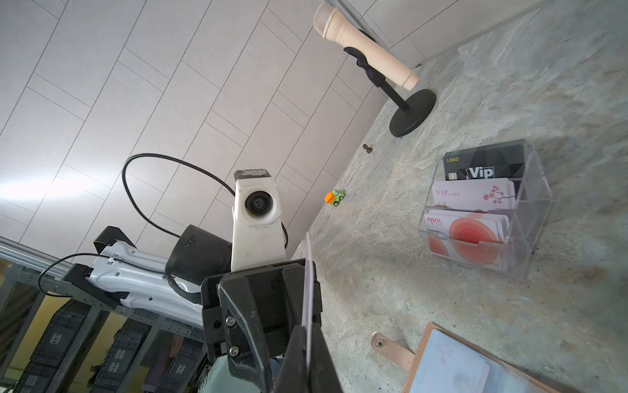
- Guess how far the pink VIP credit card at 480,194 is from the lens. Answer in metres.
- 0.249 m.
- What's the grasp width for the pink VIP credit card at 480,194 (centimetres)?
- 3.4 cm.
